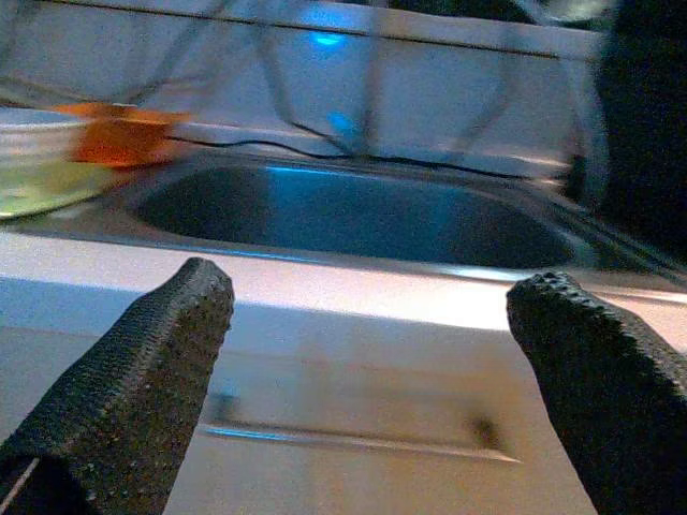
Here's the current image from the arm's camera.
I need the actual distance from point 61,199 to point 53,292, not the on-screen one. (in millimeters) 135 millimetres
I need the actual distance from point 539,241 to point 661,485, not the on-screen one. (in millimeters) 476 millimetres
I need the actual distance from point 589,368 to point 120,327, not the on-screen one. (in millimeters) 80 millimetres
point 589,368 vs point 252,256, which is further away point 252,256
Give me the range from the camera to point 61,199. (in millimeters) 358 millimetres
